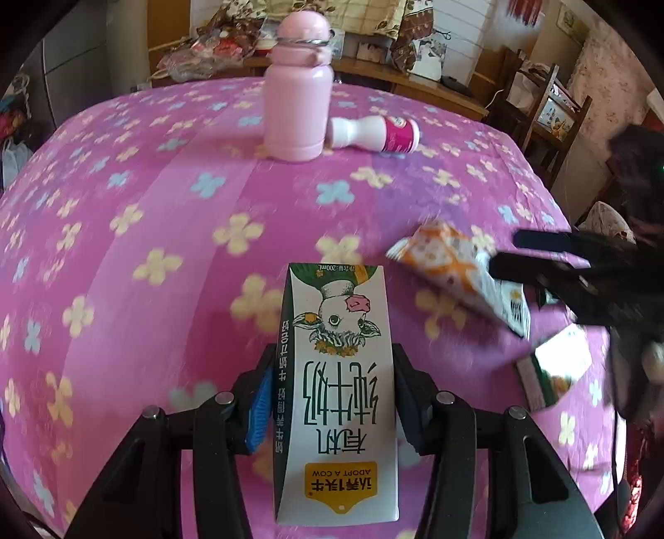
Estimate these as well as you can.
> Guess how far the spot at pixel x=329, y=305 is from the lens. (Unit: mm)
Approximately 109 mm.
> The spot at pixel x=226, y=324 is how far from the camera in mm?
That's 152 mm.
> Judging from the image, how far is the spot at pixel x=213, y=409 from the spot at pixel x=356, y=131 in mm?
It comes to 297 mm.
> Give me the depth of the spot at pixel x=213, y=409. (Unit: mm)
68 mm, roughly.
